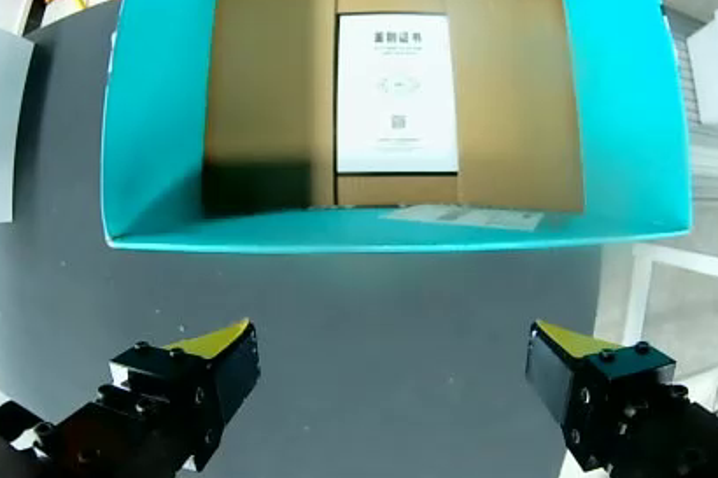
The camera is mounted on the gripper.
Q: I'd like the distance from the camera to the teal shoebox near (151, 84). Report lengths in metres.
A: 0.24 metres.
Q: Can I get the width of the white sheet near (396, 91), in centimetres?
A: 11 centimetres.
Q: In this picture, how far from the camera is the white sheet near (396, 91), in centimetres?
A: 34 centimetres.
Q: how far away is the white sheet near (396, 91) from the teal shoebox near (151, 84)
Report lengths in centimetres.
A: 22 centimetres.
